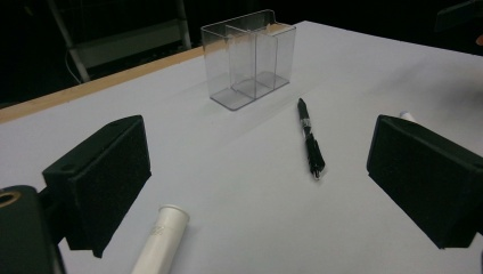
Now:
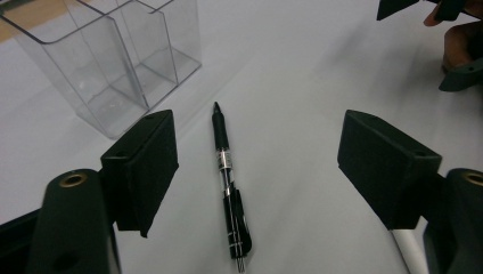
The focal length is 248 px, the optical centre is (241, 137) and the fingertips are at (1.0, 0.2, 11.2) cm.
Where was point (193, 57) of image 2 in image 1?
[284, 77]
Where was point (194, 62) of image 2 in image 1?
[284, 80]
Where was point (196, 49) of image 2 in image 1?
[288, 70]
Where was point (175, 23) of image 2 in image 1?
[282, 47]
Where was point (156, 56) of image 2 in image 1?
[263, 75]
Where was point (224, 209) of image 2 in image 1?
[306, 146]
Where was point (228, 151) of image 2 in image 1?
[309, 119]
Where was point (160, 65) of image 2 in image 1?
[264, 79]
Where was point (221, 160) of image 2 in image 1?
[304, 122]
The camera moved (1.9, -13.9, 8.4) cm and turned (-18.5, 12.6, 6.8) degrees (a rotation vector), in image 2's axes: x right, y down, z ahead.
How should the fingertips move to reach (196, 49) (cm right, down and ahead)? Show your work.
In image 1: (288, 70)
Lens distortion: small
Without the rotation = (288, 70) rotated by (18.5, -12.6, -6.8) degrees = (221, -29)
Shift in y = -29 - 49 = -78 px
Pixels from centre = -29 - 137 = -166 px
Depth = (focal length * move down - pixels from centre * move ahead) / shift = (248 * (-13.9) - (-166) * 8.4) / (-78) = (-3447.2 - (-1394.4)) / (-78) = -2052.8 / (-78) = 26.3 cm
Right of the camera = (x - centre x) * depth / focal length = (196 - 241) * 26.3 / 248 = -4.8 cm
Down from the camera = (y - centre y) * depth / focal length = (49 - 137) * 26.3 / 248 = -9.3 cm
From the fingertips = (right, down, depth) - fingertips = (-4.8, -9.3, 26.3) - (1.0, 0.2, 11.2) = (-5.8, -9.5, 15.1) cm
Between the fingers? no
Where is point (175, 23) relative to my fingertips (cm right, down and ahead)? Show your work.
In image 1: (282, 47)
Lens distortion: small
Without the rotation = (282, 47) rotated by (18.5, -12.6, -6.8) degrees = (211, -61)
Shift in y = -61 - 23 = -84 px
Pixels from centre = -61 - 137 = -198 px
Depth = (focal length * move down - pixels from centre * move ahead) / shift = (248 * (-13.9) - (-198) * 8.4) / (-84) = (-3447.2 - (-1663.2)) / (-84) = -1784 / (-84) = 21.2 cm
Right of the camera = (x - centre x) * depth / focal length = (175 - 241) * 21.2 / 248 = -5.6 cm
Down from the camera = (y - centre y) * depth / focal length = (23 - 137) * 21.2 / 248 = -9.7 cm
From the fingertips = (right, down, depth) - fingertips = (-5.6, -9.7, 21.2) - (1.0, 0.2, 11.2) = (-6.6, -9.9, 10.0) cm
Between the fingers? no
